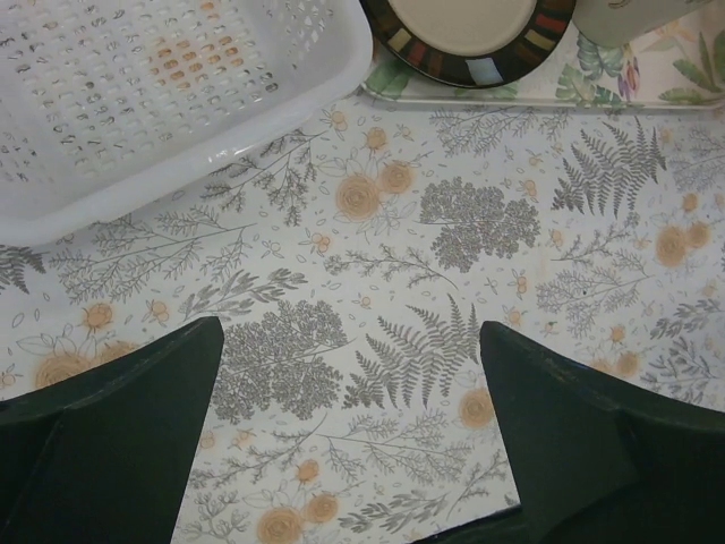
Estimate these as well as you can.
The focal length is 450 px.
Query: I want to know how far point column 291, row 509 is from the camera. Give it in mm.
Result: 396 mm.
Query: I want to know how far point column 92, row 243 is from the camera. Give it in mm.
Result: 344 mm.
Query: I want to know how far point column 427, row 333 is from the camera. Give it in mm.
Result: 421 mm.
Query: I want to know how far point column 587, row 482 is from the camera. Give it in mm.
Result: 81 mm.
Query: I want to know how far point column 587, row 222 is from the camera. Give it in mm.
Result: 461 mm.
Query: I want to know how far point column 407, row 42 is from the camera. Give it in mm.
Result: 374 mm.
